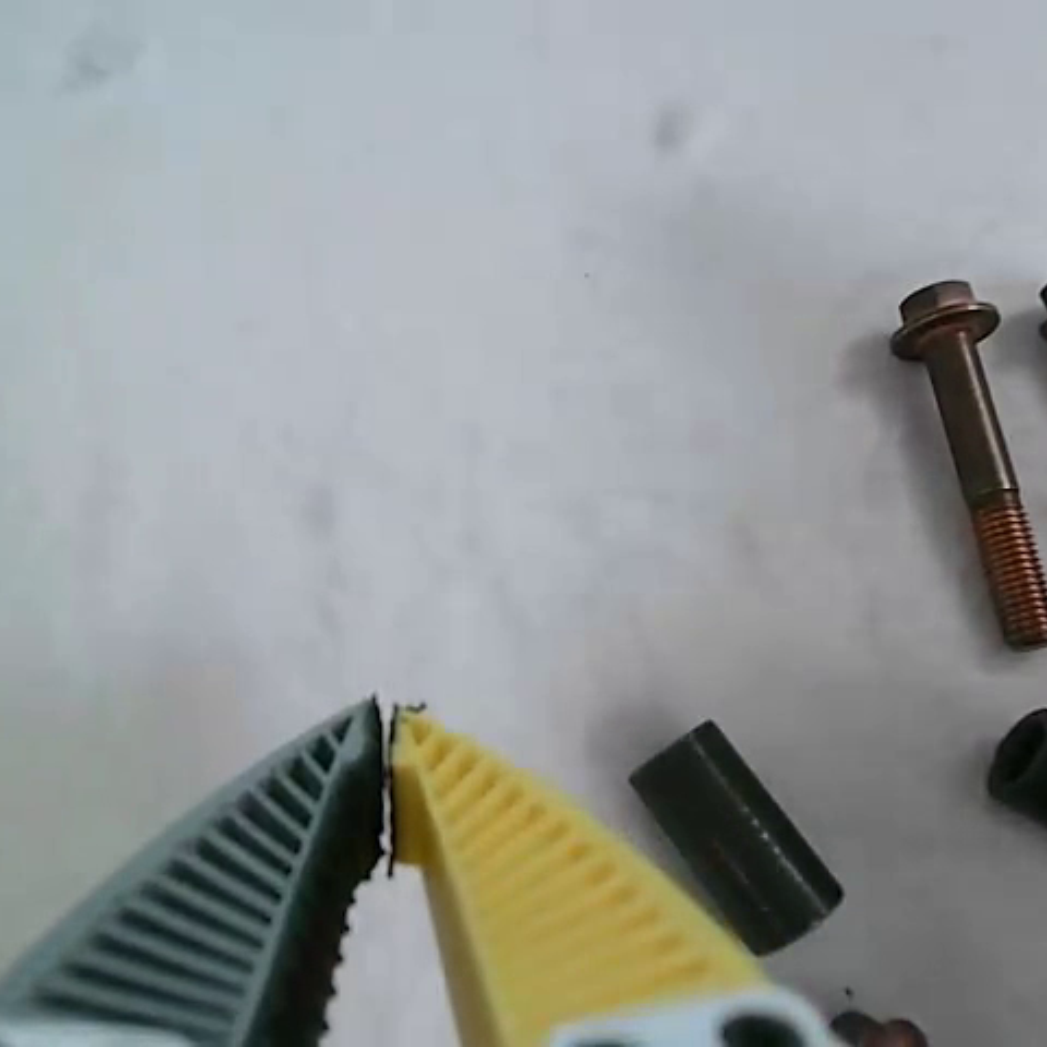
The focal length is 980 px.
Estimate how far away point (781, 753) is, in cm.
16.6
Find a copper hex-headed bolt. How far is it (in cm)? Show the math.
Pixel: (947, 321)
Edge pixels: (936, 285), (1006, 643)
Size in the image = sqrt((1006 - 936)**2 + (643 - 285)**2) = 365 px
Physical size ~ 6.7 cm
Depth = focal length * physical size / size in the image = 980 * 6.7 / 365 = 18.0 cm
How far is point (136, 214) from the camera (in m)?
0.20
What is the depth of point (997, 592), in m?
0.17
